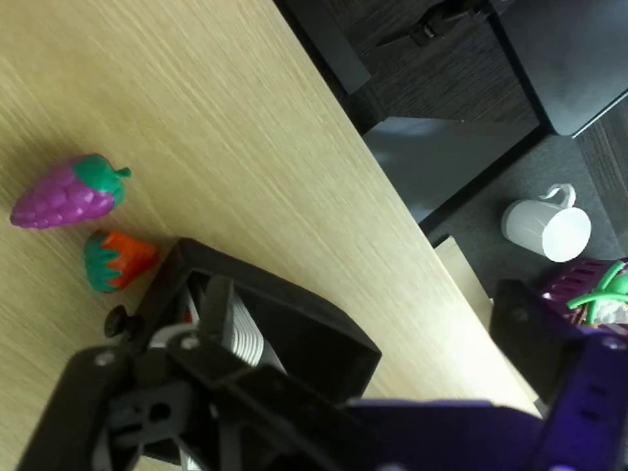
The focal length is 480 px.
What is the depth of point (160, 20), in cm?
32.4
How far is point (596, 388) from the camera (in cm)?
9.2
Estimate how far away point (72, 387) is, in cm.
9.8
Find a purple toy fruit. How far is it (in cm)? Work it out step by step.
Pixel: (77, 193)
Edges: (15, 203), (119, 180)
Size in pixels = sqrt((119 - 15)^2 + (203 - 180)^2) = 107 px
Actual size: about 6.8 cm
Depth = focal length * actual size / size in pixels = 480 * 6.8 / 107 = 30.5 cm
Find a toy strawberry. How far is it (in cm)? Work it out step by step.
Pixel: (121, 257)
Edges: (85, 261), (157, 261)
Size in pixels = 157 - 85 = 72 px
Actual size: about 4.9 cm
Depth = focal length * actual size / size in pixels = 480 * 4.9 / 72 = 32.7 cm
